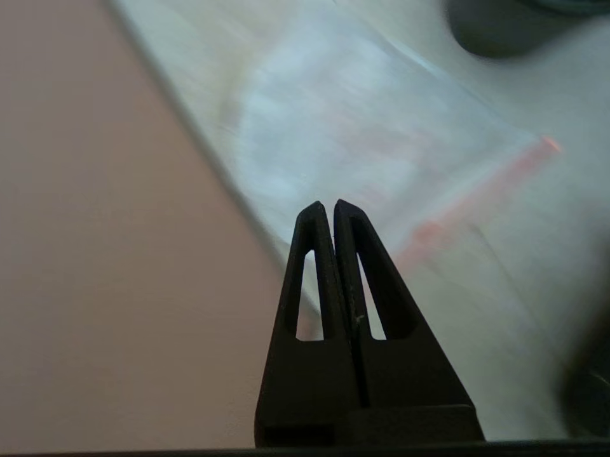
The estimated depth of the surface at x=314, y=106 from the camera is 66 cm.
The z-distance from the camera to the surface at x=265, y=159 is 66 cm.
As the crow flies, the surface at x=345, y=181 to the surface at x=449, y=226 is 18 cm.
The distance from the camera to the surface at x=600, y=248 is 63 cm.
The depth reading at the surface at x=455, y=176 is 65 cm.
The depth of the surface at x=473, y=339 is 68 cm.
